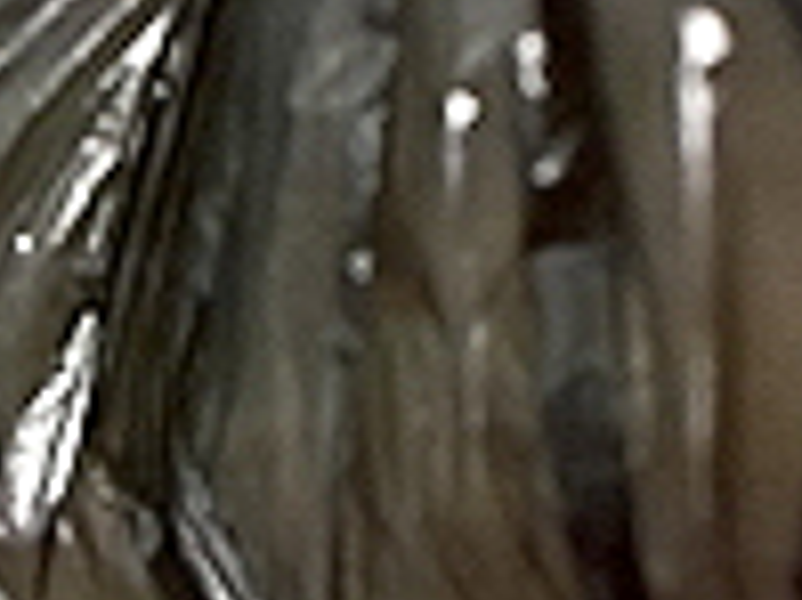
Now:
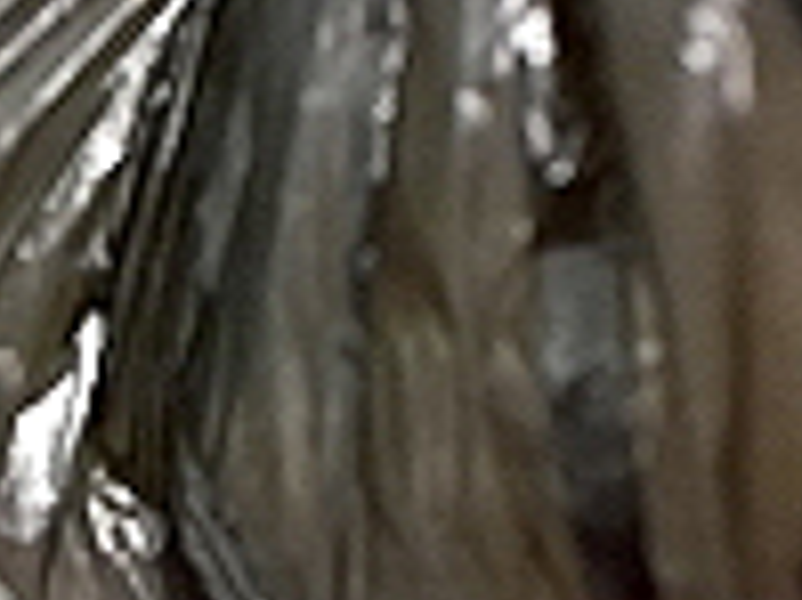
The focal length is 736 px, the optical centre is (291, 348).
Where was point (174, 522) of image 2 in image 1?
moved
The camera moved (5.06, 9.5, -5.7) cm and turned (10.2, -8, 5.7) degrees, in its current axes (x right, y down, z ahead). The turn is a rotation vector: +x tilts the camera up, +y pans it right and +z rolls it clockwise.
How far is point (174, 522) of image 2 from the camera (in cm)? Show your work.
Match in image 1: it moved, so can't triangulate
Depth by eye ≈ 13.6 cm
